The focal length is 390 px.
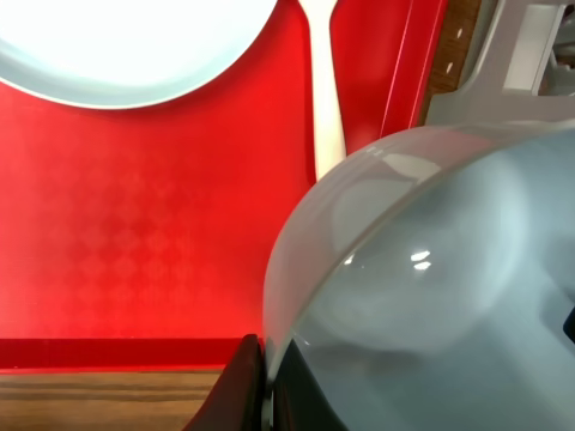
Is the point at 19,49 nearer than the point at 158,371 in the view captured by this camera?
Yes

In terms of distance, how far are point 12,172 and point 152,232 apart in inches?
3.11

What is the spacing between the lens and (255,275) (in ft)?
0.850

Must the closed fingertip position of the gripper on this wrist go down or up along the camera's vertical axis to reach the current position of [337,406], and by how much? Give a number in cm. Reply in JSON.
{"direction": "down", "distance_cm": 3.2}

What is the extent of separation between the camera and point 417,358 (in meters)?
0.150

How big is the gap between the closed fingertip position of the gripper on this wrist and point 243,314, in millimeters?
174

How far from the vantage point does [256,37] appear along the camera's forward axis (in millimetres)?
219

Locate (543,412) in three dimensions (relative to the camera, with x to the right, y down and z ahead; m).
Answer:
(0.085, 0.065, 0.131)

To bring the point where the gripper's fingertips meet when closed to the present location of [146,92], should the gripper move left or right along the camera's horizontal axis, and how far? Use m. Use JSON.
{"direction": "left", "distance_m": 0.068}

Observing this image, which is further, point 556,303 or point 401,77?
point 401,77

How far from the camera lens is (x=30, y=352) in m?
0.218

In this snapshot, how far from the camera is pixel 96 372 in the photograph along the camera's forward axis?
244 mm

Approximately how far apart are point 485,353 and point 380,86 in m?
0.174

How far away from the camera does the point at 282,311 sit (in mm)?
80

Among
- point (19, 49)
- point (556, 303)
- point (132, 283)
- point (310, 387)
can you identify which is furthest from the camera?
point (132, 283)

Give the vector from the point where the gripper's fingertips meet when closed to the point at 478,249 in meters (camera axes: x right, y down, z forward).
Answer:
(0.072, -0.022, 0.044)

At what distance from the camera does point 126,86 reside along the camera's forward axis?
19.9cm

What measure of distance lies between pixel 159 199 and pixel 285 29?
12.3cm

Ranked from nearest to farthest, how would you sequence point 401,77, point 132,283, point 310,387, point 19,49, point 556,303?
point 310,387, point 556,303, point 19,49, point 132,283, point 401,77

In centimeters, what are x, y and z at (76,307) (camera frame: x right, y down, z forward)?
(-12.7, 5.5, 22.6)

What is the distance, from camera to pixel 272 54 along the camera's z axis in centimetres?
22.5

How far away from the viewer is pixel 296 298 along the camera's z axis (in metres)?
0.076

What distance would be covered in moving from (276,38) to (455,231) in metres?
0.153

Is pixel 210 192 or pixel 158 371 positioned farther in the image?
pixel 158 371

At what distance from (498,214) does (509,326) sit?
0.043 m

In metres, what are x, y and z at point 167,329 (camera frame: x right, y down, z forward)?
(-0.078, 0.074, 0.248)

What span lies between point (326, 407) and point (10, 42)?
8.45 inches
